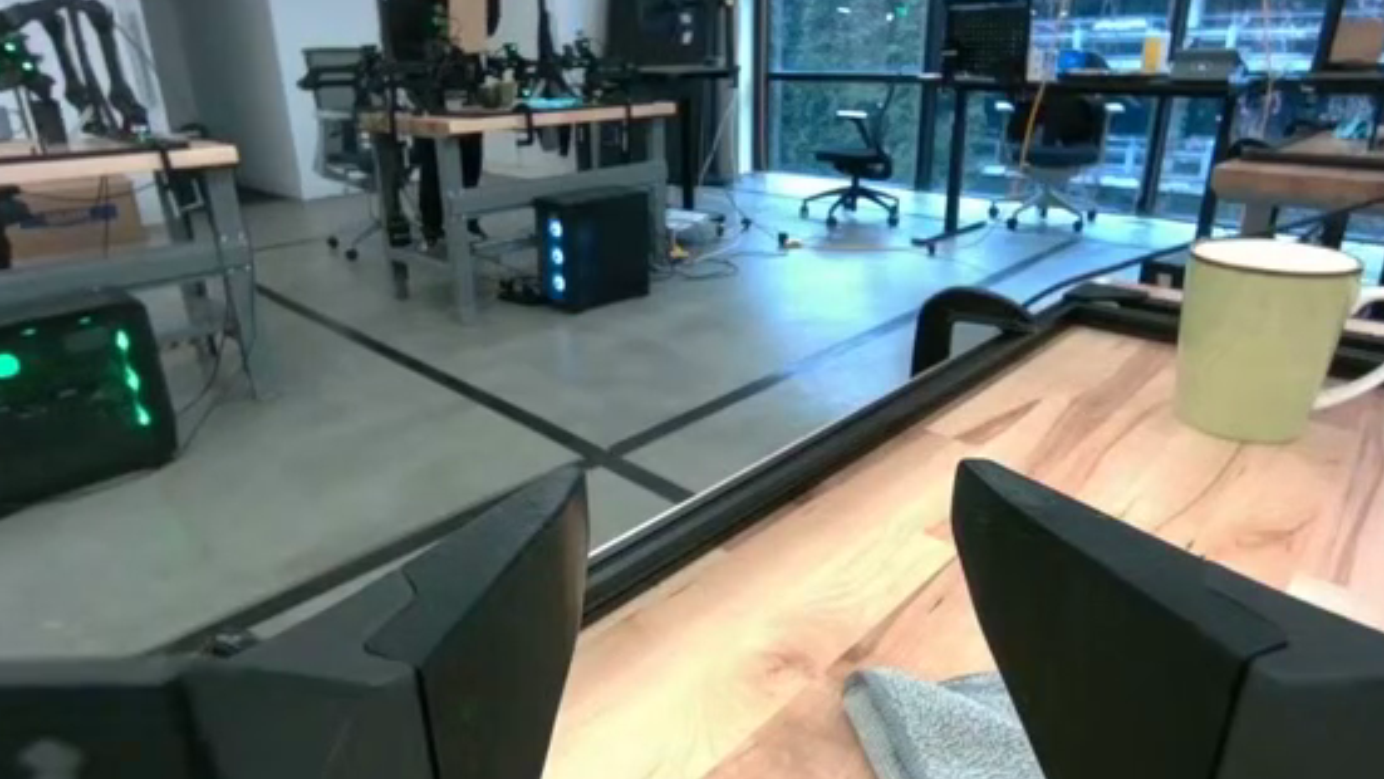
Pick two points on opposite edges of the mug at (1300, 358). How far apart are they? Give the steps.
True size ≈ 12.6 cm
Endpoints: (1293, 438), (1310, 247)
Apparent size = sqrt((1310 - 1293)^2 + (438 - 247)^2) = 192 px
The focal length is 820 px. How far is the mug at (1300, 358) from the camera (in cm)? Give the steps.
Distance from the camera = focal length * true size / apparent size = 820 * 12.6 / 192 = 53.8 cm
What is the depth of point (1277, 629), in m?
0.061
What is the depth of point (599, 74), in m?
3.727
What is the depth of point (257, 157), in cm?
573.5
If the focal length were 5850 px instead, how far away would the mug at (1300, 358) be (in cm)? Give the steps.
Distance from the camera = focal length * true size / apparent size = 5850 * 12.6 / 192 = 383.9 cm
